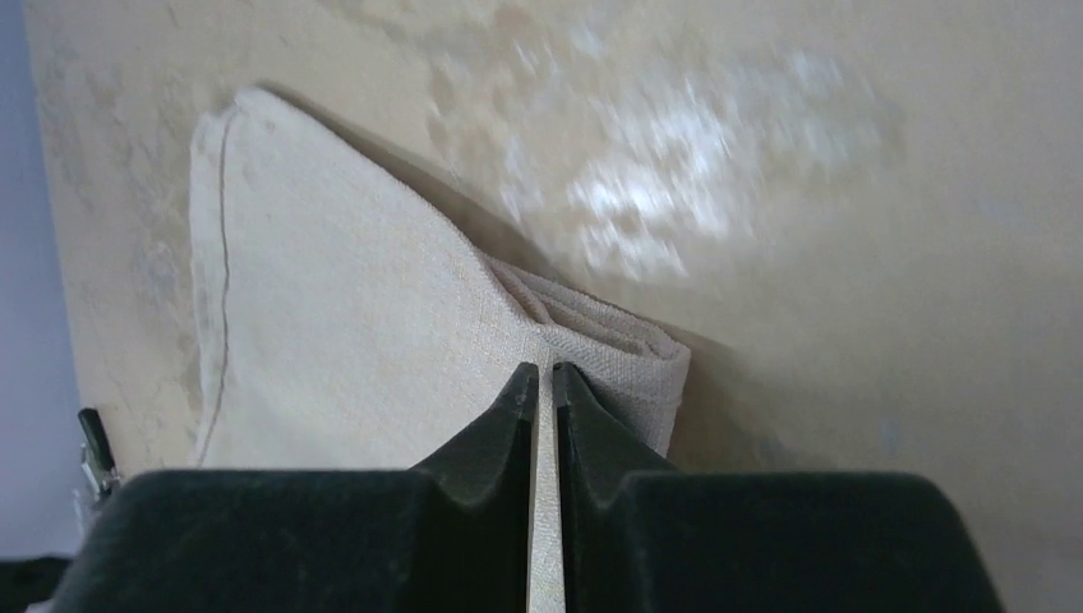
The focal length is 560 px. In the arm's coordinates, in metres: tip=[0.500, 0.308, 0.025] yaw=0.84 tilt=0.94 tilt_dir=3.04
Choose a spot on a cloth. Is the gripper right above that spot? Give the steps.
Cloth: at (371, 326)
Going straight down, the gripper lands at: (562, 366)
Error right in the image ≈ -0.088 m
Error up in the image ≈ 0.001 m
Image right, in the arm's axes = (cos(yaw), sin(yaw)) = (cos(0.84), sin(0.84)) = (0.667, 0.745)
Image up, in the arm's axes = (-sin(yaw), cos(yaw)) = (-0.745, 0.667)
Move = error right × image right + error up × image up = -0.088 × (0.667, 0.745) + 0.001 × (-0.745, 0.667) = (-0.059, -0.065) m
Target = tip + move = (0.500, 0.308) + (-0.059, -0.065) = (0.441, 0.243) m
Length of the move = √((-0.059)² + (-0.065)²) = 0.088 m
Lined up (within 0.02 m)? 0.088 ≥ 0.02, so no
